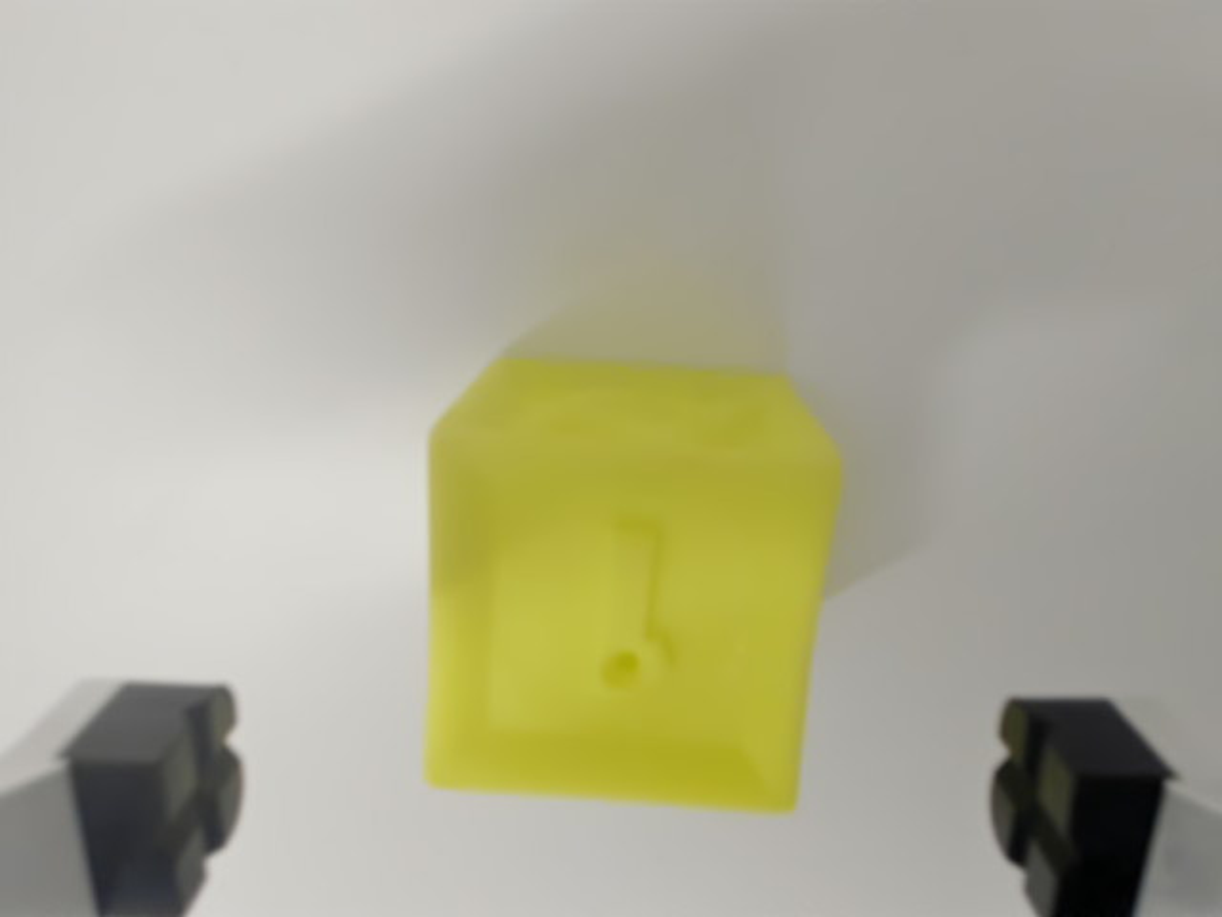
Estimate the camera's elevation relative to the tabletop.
around 17.2 centimetres

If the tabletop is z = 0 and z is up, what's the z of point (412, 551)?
around 0.0 centimetres

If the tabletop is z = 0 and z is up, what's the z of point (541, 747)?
around 5.1 centimetres

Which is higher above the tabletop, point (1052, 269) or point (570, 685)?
point (570, 685)

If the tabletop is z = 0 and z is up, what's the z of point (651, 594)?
around 4.9 centimetres

